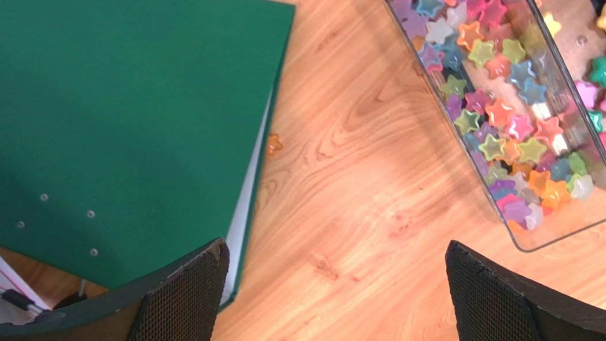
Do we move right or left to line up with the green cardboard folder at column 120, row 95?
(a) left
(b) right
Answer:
(a) left
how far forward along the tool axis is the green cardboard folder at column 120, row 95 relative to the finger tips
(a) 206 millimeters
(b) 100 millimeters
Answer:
(a) 206 millimeters
